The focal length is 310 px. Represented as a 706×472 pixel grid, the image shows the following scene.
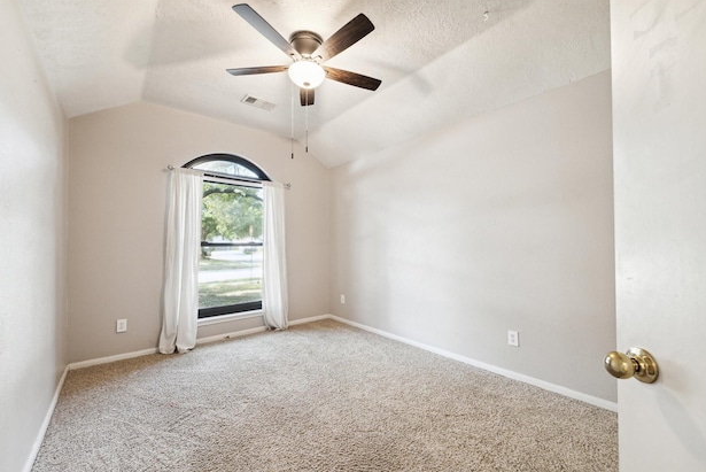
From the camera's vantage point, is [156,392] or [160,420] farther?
[156,392]

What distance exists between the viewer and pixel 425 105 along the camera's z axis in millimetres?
2952

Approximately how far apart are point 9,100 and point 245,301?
2.99 metres

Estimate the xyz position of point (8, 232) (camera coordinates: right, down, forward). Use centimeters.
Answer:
(-145, -1, 128)

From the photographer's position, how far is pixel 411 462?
1588 millimetres

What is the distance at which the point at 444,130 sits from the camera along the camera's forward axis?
123 inches

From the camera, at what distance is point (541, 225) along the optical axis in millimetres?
2432

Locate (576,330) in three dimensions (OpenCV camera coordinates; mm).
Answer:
(1610, 678, 2230)

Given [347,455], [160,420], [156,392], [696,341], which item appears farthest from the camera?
[156,392]

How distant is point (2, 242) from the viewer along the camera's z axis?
4.00ft

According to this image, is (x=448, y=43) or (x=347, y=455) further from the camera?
(x=448, y=43)

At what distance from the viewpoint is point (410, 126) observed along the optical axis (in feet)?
10.7

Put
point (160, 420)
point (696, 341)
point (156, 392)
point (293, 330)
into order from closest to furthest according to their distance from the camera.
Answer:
1. point (696, 341)
2. point (160, 420)
3. point (156, 392)
4. point (293, 330)

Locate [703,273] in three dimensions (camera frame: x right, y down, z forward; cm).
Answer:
(54, 6, 48)

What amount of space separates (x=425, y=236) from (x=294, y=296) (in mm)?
2015

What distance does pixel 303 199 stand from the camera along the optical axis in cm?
434

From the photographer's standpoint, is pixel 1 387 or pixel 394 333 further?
pixel 394 333

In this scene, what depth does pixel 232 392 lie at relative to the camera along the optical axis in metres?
2.31

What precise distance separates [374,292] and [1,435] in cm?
314

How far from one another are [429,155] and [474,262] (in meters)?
1.20

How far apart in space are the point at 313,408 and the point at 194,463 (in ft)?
2.52

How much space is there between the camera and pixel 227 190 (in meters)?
3.81

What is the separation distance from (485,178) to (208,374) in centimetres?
297
